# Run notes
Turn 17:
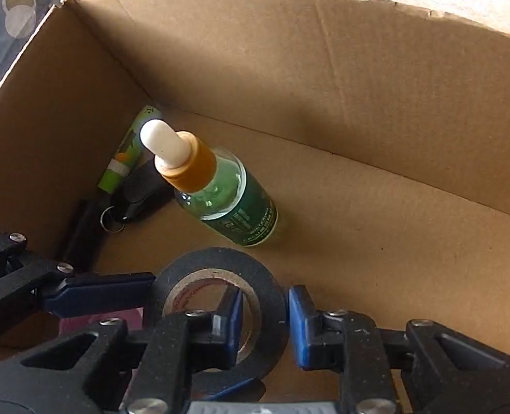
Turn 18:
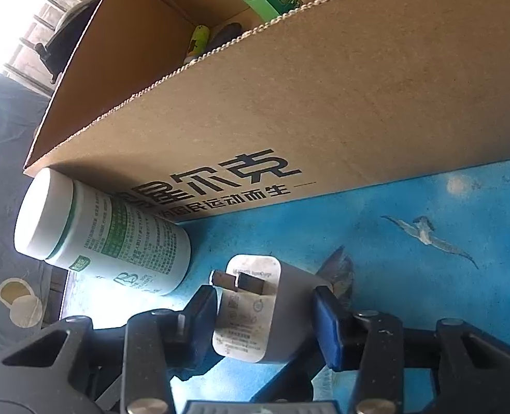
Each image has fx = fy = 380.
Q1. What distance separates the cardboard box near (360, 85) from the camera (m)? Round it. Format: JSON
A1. {"value_m": 0.12}

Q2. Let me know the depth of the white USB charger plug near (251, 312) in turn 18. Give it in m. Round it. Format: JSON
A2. {"value_m": 0.13}

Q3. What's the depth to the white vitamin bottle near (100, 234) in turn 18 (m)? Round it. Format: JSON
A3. {"value_m": 0.21}

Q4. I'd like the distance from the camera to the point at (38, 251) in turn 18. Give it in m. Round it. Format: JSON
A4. {"value_m": 0.19}

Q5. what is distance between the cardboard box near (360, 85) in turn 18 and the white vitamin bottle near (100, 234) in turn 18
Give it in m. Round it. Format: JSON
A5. {"value_m": 0.16}

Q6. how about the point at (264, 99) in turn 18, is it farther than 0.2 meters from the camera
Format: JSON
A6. {"value": false}

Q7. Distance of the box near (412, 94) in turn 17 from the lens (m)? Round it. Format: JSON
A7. {"value_m": 0.13}

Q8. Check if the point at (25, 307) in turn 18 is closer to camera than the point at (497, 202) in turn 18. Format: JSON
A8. {"value": false}

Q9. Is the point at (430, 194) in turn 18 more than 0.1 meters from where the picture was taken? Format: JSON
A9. {"value": true}

